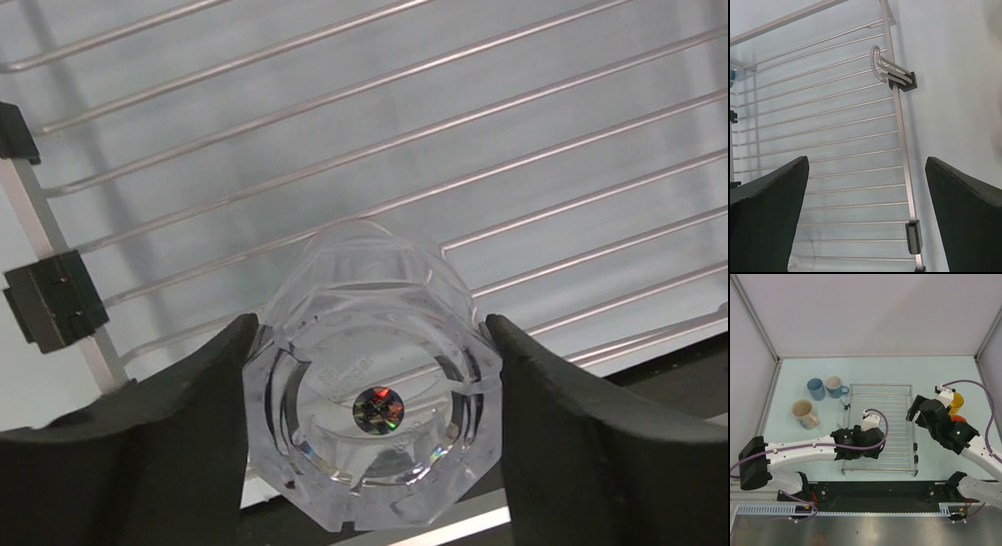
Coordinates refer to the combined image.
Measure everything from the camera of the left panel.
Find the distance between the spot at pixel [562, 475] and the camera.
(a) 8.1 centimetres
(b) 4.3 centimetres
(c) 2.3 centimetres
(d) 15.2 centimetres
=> (a)
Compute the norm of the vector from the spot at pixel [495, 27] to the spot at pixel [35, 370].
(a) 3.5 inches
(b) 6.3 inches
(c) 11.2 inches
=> (c)
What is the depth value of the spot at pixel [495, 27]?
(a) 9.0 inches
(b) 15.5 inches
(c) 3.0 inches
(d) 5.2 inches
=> (a)
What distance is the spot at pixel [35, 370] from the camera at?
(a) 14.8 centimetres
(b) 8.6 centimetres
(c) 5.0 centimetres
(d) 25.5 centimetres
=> (d)
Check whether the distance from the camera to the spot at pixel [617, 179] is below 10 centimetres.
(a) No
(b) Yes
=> (a)
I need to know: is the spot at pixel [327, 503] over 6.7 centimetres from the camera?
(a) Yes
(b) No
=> (a)
